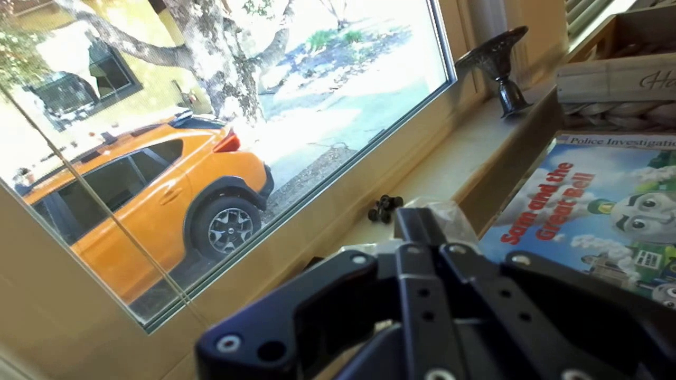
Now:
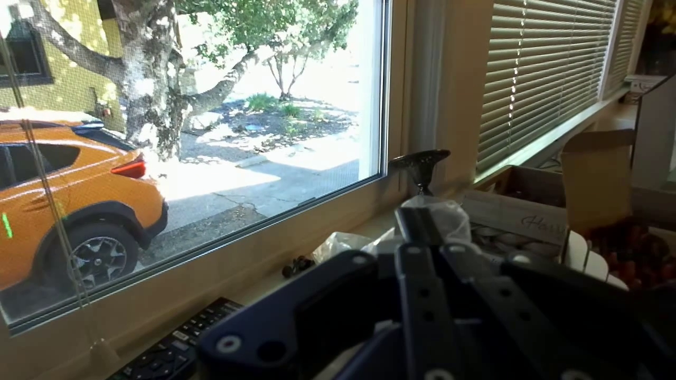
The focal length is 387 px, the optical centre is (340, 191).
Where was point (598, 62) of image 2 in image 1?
out of view
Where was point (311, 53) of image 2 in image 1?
out of view
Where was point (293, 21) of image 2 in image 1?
out of view
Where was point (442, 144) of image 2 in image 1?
[516, 19]
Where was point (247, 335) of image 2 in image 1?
on the gripper
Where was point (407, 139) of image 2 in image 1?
[472, 29]
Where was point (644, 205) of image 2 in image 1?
out of view
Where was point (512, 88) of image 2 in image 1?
out of view
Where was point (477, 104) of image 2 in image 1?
out of view
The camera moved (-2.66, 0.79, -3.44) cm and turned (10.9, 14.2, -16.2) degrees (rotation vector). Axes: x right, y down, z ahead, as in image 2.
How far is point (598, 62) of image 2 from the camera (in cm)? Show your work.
In image 1: out of view, so can't triangulate
Estimated depth ≈ 142.8 cm
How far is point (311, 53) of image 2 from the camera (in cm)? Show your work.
In image 1: out of view, so can't triangulate
Estimated depth ≈ 48.6 cm
